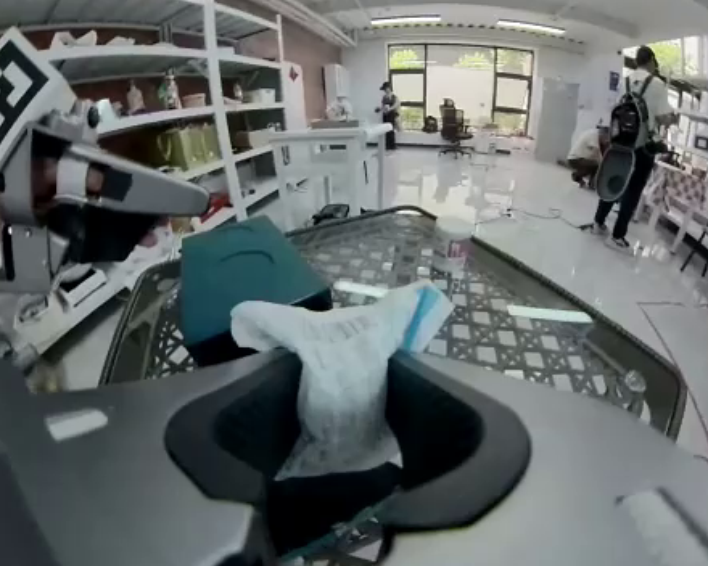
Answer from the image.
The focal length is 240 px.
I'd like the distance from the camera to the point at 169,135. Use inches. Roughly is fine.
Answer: 46
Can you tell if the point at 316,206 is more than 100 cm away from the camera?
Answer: Yep.
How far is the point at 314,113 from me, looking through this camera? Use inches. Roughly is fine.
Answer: 147
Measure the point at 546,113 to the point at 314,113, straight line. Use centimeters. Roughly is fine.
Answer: 473
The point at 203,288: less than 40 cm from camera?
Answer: Yep.
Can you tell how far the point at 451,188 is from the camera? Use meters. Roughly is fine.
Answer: 2.67
